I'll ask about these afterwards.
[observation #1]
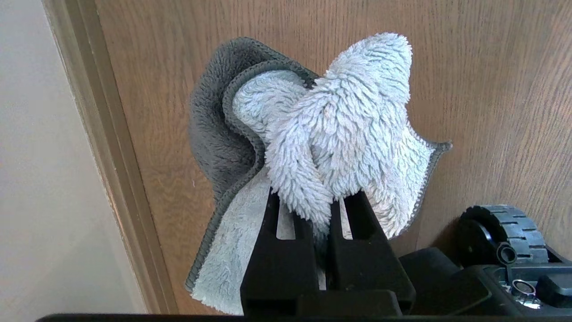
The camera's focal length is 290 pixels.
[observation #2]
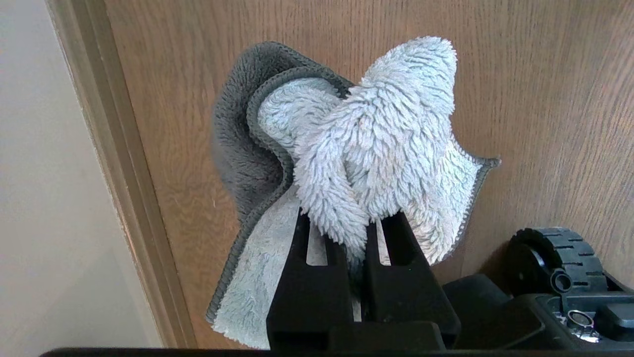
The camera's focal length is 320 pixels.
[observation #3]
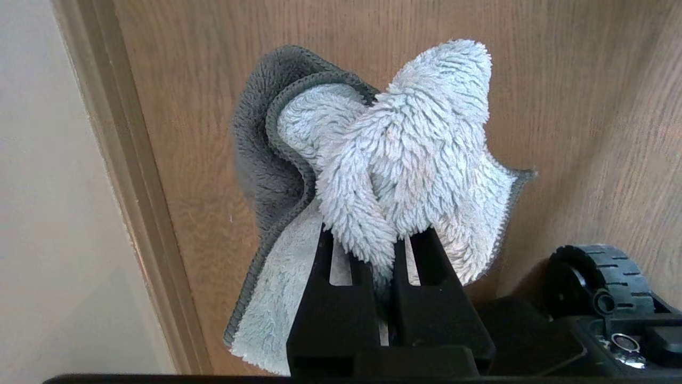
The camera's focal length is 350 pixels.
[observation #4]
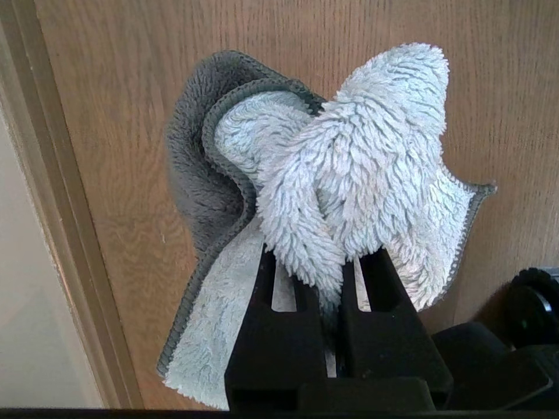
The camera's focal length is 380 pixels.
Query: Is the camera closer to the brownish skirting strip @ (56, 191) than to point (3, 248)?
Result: No
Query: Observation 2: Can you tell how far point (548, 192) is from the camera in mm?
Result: 505
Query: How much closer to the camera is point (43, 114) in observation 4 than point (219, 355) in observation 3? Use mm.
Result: 221
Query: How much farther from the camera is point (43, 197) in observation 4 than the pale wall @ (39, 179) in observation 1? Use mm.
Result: 93
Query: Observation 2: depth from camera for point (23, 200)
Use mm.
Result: 297
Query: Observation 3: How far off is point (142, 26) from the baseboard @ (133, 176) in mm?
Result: 175
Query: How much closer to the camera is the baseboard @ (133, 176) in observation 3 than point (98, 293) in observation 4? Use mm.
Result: 87
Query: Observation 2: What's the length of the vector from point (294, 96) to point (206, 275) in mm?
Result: 520
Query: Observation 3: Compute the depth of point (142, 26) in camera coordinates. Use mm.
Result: 399
